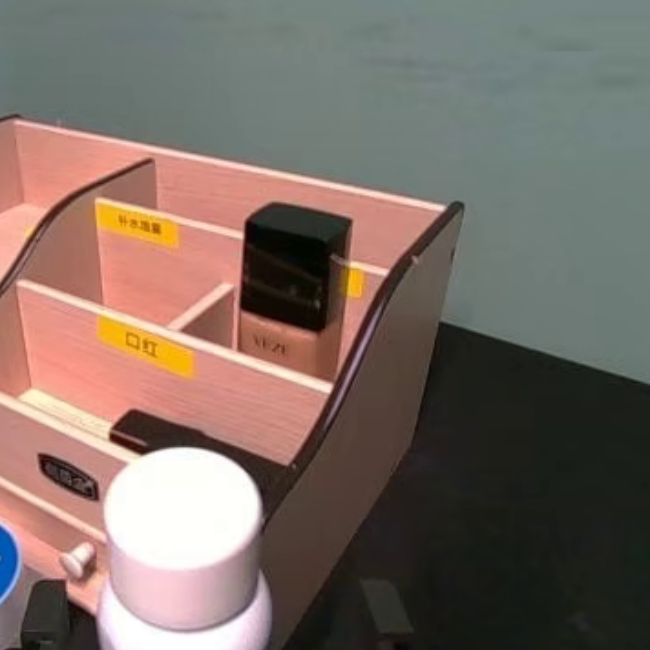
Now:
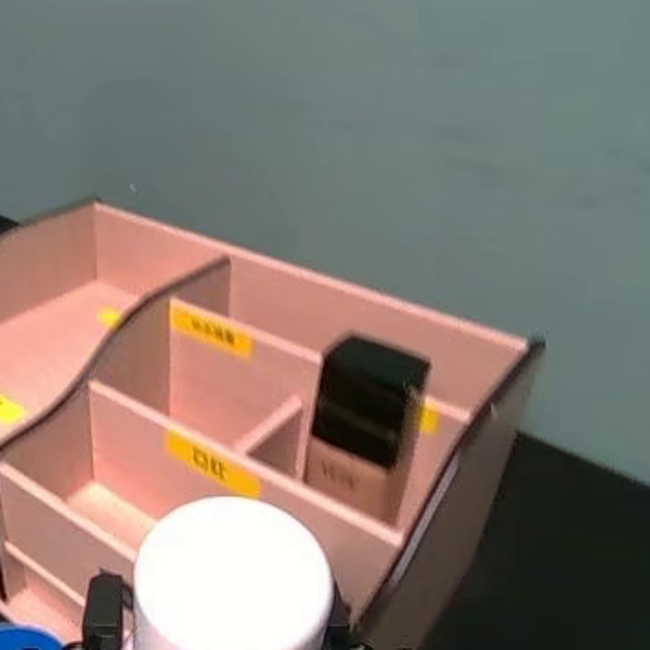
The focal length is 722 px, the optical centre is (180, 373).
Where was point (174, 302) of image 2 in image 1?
[99, 201]
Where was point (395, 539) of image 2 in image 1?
[326, 388]
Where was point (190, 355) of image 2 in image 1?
[120, 252]
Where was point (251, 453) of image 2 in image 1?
[183, 330]
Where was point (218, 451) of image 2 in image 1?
[150, 330]
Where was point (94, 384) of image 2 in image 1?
[22, 282]
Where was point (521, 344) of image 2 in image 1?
[441, 207]
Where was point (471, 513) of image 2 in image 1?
[405, 379]
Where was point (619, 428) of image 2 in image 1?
[547, 312]
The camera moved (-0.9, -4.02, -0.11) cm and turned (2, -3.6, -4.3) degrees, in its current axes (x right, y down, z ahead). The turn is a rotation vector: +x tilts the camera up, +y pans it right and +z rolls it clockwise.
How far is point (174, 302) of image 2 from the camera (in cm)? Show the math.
In image 1: (99, 201)
Lens distortion: small
With the camera's turn undone = (99, 201) rotated by (-2, 3.6, 4.3) degrees = (157, 224)
Shift in y = 224 - 302 = -78 px
Pixels from centre = 224 - 373 = -149 px
Depth = (focal length × move down - pixels from centre × move ahead) / shift = (722 × (-4.02) - (-149) × (-0.11)) / (-78) = (-2902.44 - 16.39) / (-78) = -2918.83 / (-78) = 37.4 cm
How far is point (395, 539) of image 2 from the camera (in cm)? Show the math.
In image 1: (326, 388)
Lens distortion: small
With the camera's turn undone = (326, 388) rotated by (-2, 3.6, 4.3) degrees = (372, 426)
Shift in y = 426 - 539 = -113 px
Pixels from centre = 426 - 373 = 53 px
Depth = (focal length × move down - pixels from centre × move ahead) / shift = (722 × (-4.02) - 53 × (-0.11)) / (-113) = (-2902.44 - (-5.83)) / (-113) = -2896.61 / (-113) = 25.6 cm
